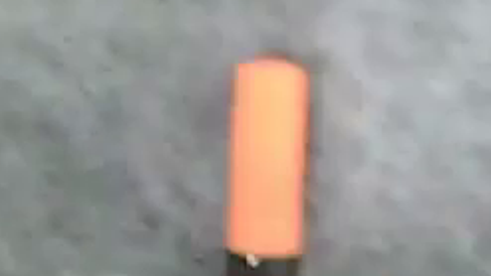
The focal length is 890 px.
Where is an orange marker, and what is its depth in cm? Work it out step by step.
Location: (269, 88)
Endpoints: (230, 177), (305, 180)
Apparent size = sqrt((305 - 230)^2 + (180 - 177)^2) = 75 px
Actual size ≈ 1.1 cm
Distance = focal length * actual size / apparent size = 890 * 1.1 / 75 = 13.1 cm
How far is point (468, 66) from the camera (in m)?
0.129
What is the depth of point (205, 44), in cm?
12.9
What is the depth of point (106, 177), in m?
0.132
